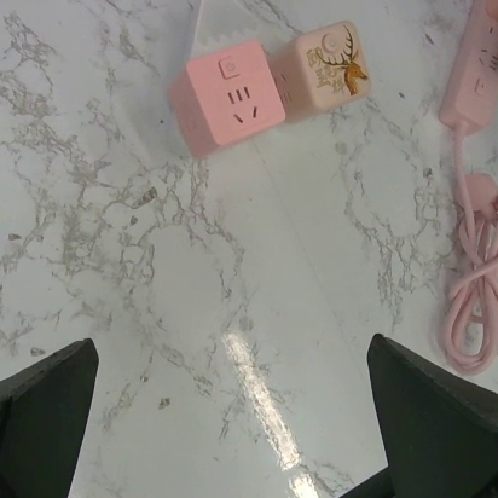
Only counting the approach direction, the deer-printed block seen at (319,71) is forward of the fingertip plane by 26.5 cm.
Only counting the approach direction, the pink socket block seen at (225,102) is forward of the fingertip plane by 22.5 cm.
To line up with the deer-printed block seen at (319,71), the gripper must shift right.
